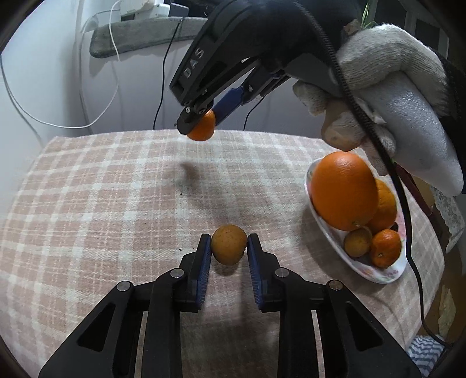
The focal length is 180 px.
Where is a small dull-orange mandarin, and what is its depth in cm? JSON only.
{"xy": [229, 245], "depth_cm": 12.0}
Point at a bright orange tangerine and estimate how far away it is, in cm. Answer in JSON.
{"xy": [201, 128], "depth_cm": 16.7}
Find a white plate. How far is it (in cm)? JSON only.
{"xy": [326, 233], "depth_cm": 12.9}
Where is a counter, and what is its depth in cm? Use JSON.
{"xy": [87, 203], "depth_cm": 14.0}
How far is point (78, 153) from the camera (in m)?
0.182
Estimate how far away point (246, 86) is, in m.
0.153
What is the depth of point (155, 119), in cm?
40.3
